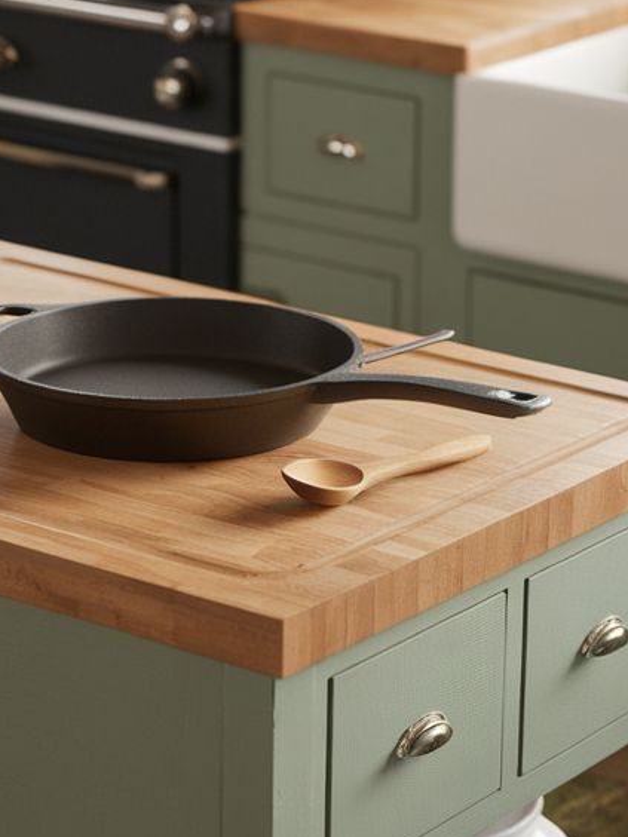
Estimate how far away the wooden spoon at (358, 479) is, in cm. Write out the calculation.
Edges: (281, 476), (491, 447)
Physical size across the line of sight: about 15.5 cm
Size in the image = sqrt((491 - 281)^2 + (476 - 447)^2) = 212 px
Focal length: about 2380 px
Distance = focal length * physical size / size in the image = 2380 * 15.5 / 212 = 174.0 cm
